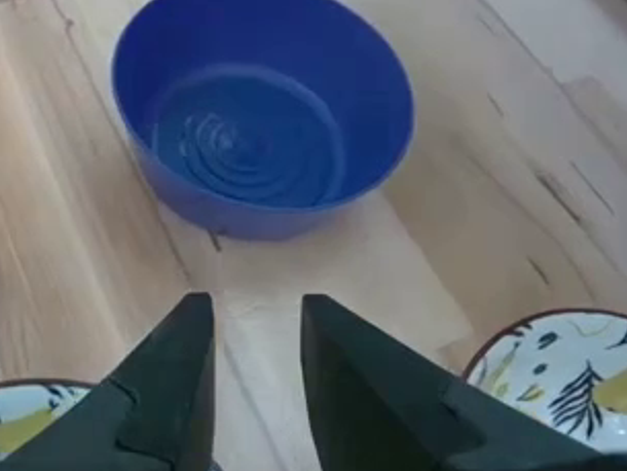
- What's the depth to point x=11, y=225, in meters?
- 0.242 meters
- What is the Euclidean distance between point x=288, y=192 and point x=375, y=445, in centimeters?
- 21.2 centimeters
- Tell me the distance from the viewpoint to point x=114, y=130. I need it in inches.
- 10.9 inches
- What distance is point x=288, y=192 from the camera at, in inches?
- 11.2 inches
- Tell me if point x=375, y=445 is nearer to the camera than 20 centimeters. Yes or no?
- yes
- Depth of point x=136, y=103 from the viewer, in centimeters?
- 26.3 centimeters
